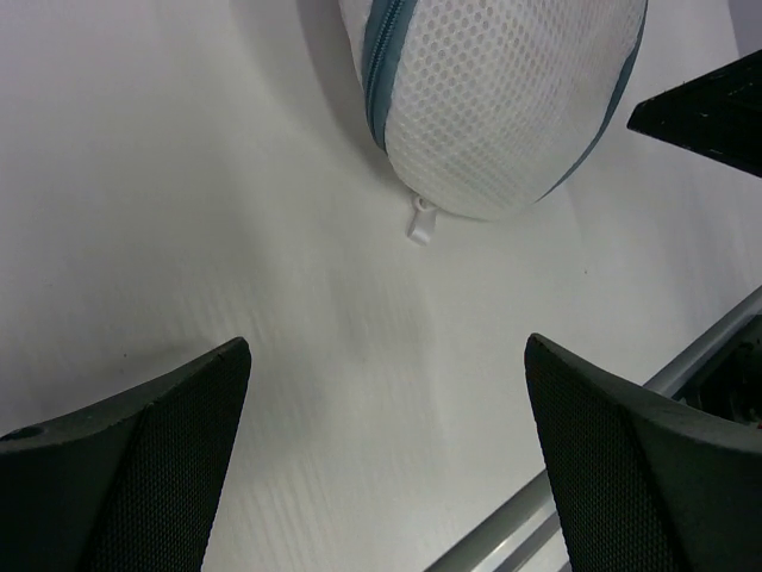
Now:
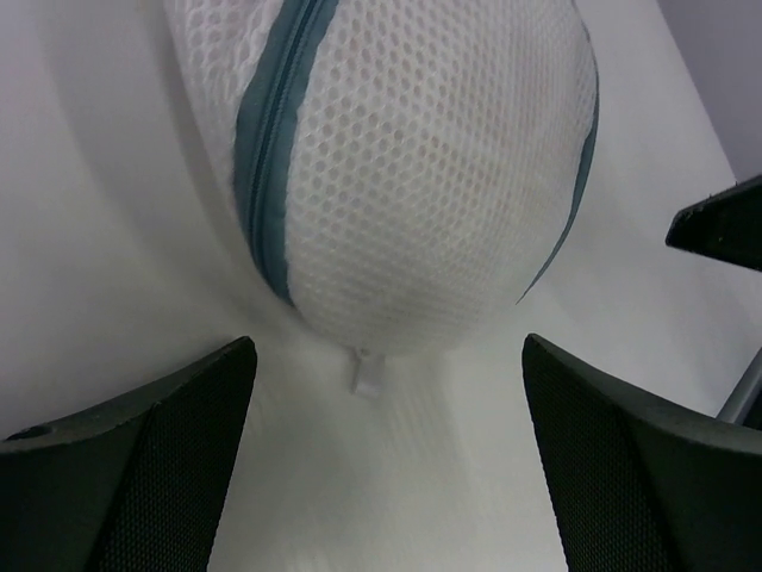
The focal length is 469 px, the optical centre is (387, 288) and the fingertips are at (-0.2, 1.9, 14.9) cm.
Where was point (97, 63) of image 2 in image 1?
out of view
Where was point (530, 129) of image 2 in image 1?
[586, 30]
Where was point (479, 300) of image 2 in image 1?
[520, 174]
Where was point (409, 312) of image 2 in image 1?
[468, 168]
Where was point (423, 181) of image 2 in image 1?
[500, 53]
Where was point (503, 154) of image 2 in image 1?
[561, 46]
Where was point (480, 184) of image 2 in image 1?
[540, 67]
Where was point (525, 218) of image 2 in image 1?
[568, 108]
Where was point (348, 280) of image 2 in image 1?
[431, 127]
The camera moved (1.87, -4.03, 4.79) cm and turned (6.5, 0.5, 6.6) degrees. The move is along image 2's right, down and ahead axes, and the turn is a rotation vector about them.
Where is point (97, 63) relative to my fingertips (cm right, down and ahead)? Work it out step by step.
Same point in image 1: out of view, so can't triangulate
Depth: about 15.3 cm
Right of the camera: about -9.6 cm
Down from the camera: about -7.5 cm
From the fingertips = (right, down, depth) - fingertips = (-9.6, -7.5, 15.3) - (-0.2, 1.9, 14.9) = (-9.4, -9.4, 0.4) cm
Between the fingers? no
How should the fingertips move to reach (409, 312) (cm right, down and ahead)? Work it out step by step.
Same point in image 1: (468, 168)
Lens distortion: small
Without the rotation = (468, 168) rotated by (-6.5, -0.5, -6.6) degrees = (451, 215)
Shift in y = 215 - 312 = -97 px
Pixels from centre = 215 - 288 = -73 px
Depth = (focal length * move down - pixels from centre * move ahead) / shift = (469 * (-4.03) - (-73) * 4.79) / (-97) = (-1890.07 - (-349.67)) / (-97) = -1540.4 / (-97) = 15.9 cm
Right of the camera = (x - centre x) * depth / focal length = (409 - 387) * 15.9 / 469 = 0.7 cm
Down from the camera = (y - centre y) * depth / focal length = (312 - 288) * 15.9 / 469 = 0.8 cm
From the fingertips = (right, down, depth) - fingertips = (0.7, 0.8, 15.9) - (-0.2, 1.9, 14.9) = (0.9, -1.1, 1.0) cm
Between the fingers? maybe
